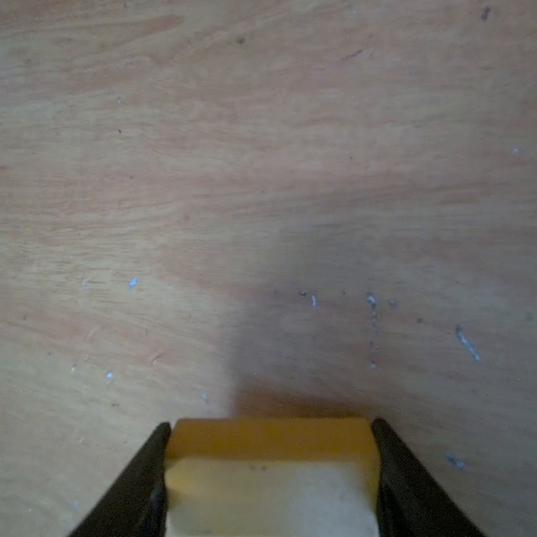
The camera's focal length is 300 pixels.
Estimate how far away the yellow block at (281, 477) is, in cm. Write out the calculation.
True size ≈ 5.6 cm
Edge pixels: (165, 477), (378, 477)
Apparent size = 378 − 165 = 213 px
Depth = focal length × true size / apparent size = 300 × 5.6 / 213 = 7.9 cm
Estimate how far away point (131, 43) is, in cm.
16.5
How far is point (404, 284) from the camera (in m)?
0.105
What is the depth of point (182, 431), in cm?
8.4
